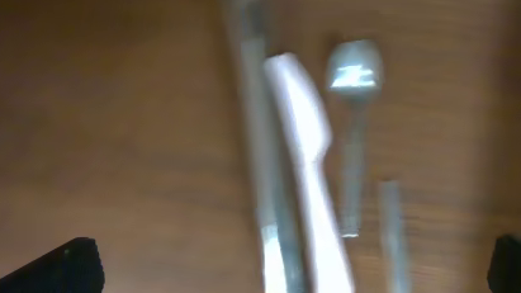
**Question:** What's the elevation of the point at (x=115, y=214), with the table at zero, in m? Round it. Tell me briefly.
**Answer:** It's 0.00 m up.

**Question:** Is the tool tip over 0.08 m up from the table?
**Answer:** Yes

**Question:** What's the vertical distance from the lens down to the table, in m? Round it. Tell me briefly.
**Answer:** The camera is at 0.29 m.

